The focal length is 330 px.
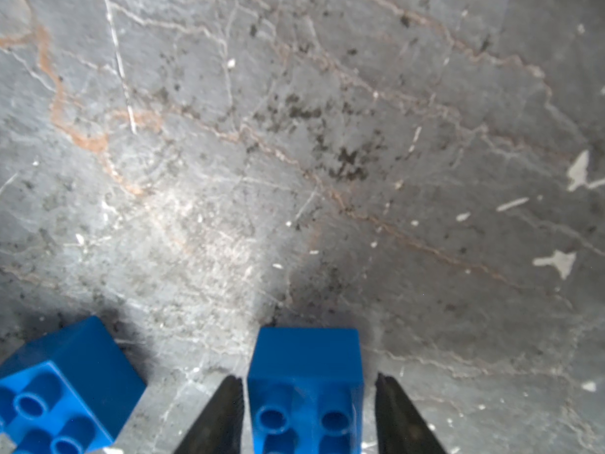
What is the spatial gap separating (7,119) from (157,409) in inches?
3.92

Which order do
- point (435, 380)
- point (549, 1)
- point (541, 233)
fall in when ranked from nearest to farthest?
point (549, 1)
point (541, 233)
point (435, 380)

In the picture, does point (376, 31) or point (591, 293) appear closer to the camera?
point (376, 31)

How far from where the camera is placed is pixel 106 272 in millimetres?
106

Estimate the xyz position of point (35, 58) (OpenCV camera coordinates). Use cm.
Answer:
(-6.7, -4.0, 8.4)

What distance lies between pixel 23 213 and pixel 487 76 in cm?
13.3

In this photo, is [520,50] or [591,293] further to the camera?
[591,293]

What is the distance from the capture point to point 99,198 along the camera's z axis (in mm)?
97

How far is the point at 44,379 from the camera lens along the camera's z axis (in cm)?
9.7

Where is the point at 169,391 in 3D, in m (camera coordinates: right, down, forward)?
(-0.047, 0.054, 0.123)

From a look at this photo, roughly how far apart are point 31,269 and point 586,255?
0.543 ft

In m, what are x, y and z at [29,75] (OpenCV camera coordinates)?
(-0.070, -0.037, 0.085)

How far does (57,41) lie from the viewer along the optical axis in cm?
8.2

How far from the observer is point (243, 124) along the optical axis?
85mm

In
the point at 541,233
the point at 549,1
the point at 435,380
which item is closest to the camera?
the point at 549,1

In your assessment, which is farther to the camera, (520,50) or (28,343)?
(28,343)

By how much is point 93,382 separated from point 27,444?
0.025 meters

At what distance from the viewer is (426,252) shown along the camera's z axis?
9.5 centimetres

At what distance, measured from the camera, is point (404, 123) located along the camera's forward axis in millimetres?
82

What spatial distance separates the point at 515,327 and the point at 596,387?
36mm

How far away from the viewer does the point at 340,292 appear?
0.335 ft

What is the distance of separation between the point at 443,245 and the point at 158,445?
126 mm

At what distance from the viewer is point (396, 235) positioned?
9.3 centimetres
